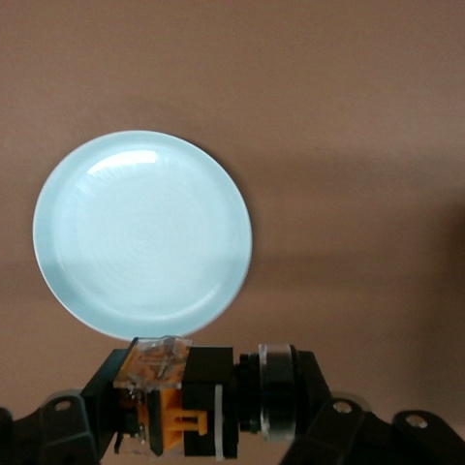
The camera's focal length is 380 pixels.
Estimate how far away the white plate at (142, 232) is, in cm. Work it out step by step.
Real span ~ 18.5 cm
Edges: (34, 243), (249, 225)
Apparent span = sqrt((249 - 34)**2 + (243 - 225)**2) = 216 px
Distance = focal length * real span / apparent span = 380 * 18.5 / 216 = 32.5 cm
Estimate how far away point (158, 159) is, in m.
0.321
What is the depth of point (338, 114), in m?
0.326
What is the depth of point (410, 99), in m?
0.327
